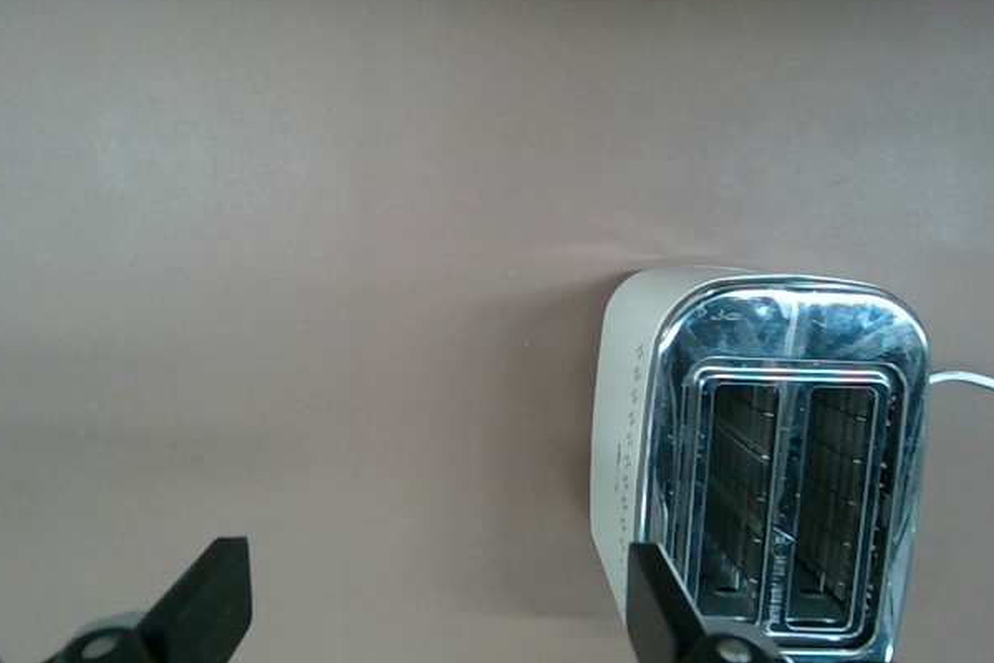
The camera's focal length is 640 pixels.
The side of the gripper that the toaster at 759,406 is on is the right.
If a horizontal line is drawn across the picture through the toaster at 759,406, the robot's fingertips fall below it.
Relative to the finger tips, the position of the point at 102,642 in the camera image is lower.
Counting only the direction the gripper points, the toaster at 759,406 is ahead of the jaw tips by 7.5 in.
